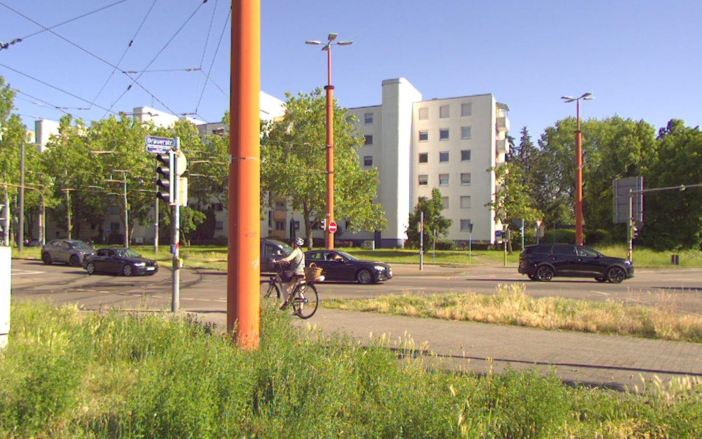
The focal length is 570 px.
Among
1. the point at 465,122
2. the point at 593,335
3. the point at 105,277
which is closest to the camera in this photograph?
the point at 593,335

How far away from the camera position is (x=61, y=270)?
27033 millimetres

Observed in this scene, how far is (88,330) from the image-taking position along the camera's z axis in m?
7.67

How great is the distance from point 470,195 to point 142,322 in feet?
223

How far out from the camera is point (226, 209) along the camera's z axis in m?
7.49

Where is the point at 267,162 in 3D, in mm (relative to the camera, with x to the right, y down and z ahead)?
(-8004, -5130, 53124)

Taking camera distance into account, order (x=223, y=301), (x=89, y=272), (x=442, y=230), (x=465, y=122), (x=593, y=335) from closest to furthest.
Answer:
(x=223, y=301) → (x=593, y=335) → (x=89, y=272) → (x=442, y=230) → (x=465, y=122)

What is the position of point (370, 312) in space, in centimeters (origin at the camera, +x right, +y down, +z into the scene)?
(38, 192, 1228)

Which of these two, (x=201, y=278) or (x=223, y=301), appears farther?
(x=201, y=278)

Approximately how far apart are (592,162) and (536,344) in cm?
7994

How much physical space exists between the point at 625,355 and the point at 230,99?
244 inches

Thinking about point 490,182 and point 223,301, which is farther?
point 490,182

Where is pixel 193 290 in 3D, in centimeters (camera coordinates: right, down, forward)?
(-495, 214, 1730)

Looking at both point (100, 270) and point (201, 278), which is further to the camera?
point (100, 270)

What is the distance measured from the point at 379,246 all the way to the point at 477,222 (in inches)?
585

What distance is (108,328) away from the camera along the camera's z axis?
24.5 feet

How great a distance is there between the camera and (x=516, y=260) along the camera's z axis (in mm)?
26249

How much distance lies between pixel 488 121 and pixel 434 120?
21.3ft

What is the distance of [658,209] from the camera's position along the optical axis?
2502 inches

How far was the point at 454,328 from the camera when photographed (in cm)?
1020

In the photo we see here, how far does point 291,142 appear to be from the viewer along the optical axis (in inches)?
2162

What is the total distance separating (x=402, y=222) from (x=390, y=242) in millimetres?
8605

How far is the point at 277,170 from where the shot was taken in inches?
2037
